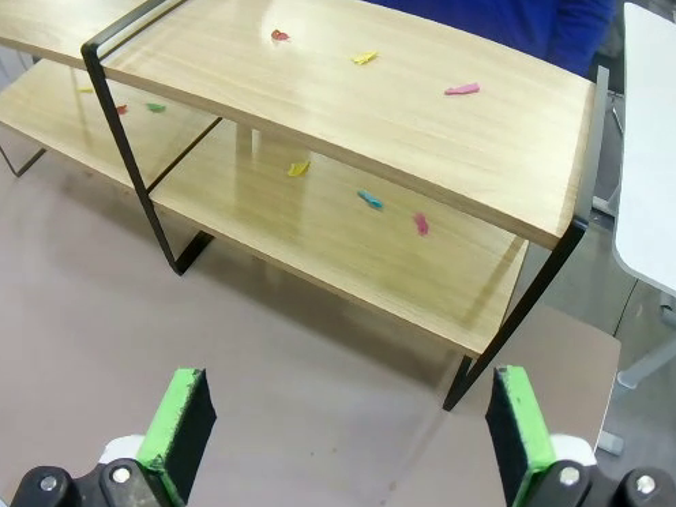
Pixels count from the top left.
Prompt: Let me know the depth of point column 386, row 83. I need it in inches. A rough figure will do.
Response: ~14 in.

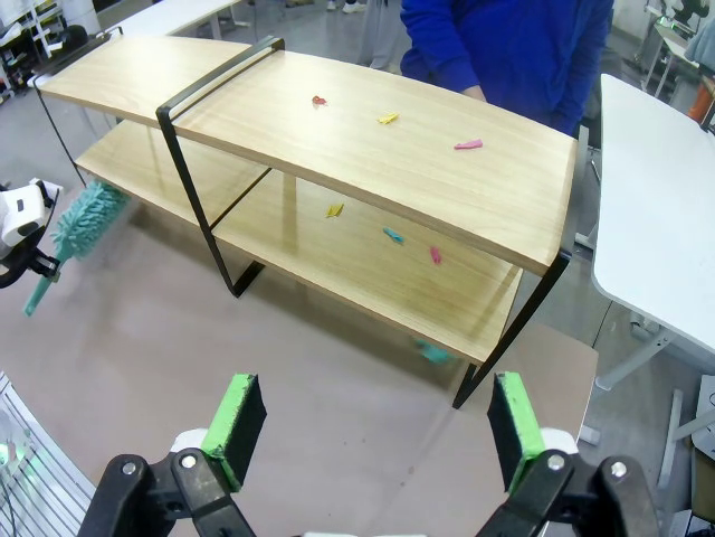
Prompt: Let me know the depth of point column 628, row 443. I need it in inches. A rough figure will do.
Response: ~47 in.

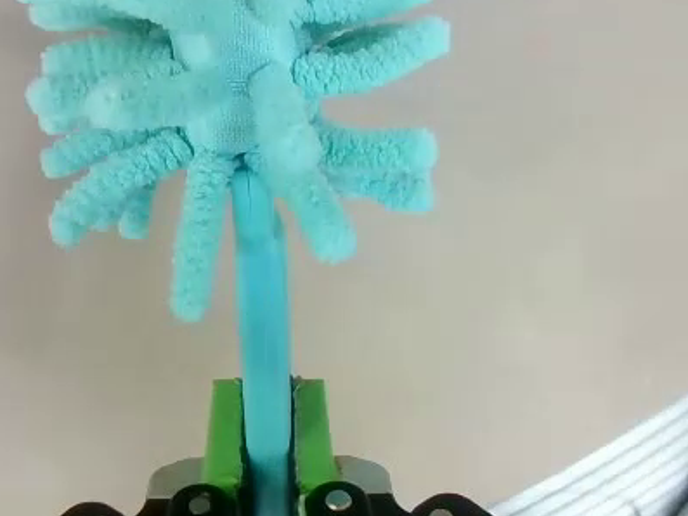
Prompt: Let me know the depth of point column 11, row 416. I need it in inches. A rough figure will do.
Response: ~9 in.

